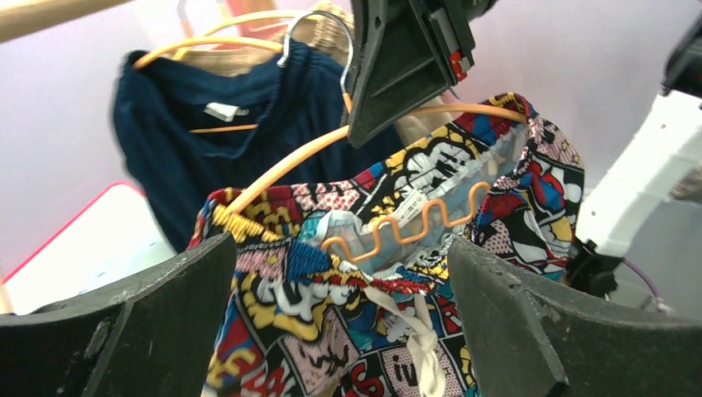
is the spot at pixel (415, 334) closer than 20 centimetres to the camera
no

What's the camera depth reading for the spot at pixel (60, 233), in cm?
60

What's the camera's distance to the spot at pixel (34, 256), in cm?
56

Checking: how far is the spot at pixel (276, 155) from my camera right now, in cm?
44

